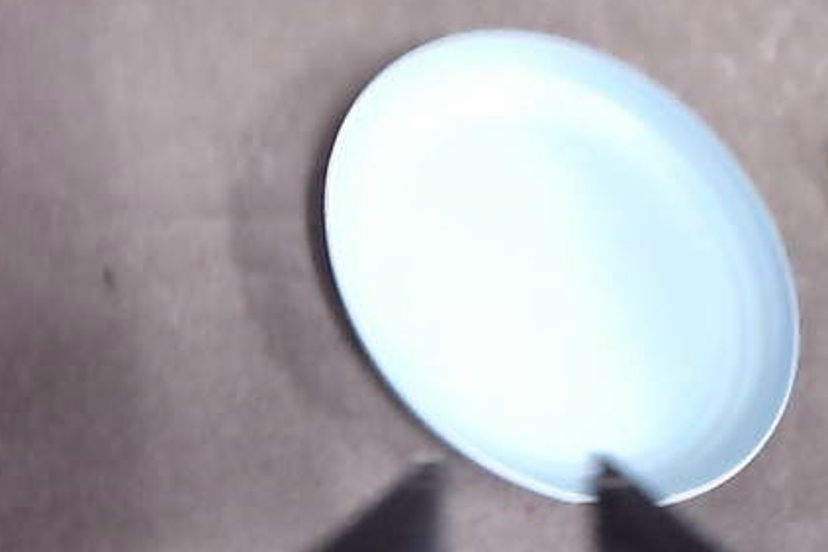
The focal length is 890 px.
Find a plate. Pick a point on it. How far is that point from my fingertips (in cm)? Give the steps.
Where the fingertips would meet: pixel (517, 484), depth ≈ 13.3 cm
Plate: pixel (562, 273), depth ≈ 35.9 cm
Forward = object depth − fingertip depth = 35.9 − 13.3 = 22.6 cm
Right of the fingertips ≈ 1.8 cm
Down from the fingertips ≈ -4.0 cm
Straight-line distance = √(forward² + right² + down²) = √(22.6² + 1.8² + (-4.0)²) = 23.0 cm
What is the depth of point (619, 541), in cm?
11.1
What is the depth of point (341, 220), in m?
0.32
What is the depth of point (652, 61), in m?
0.45
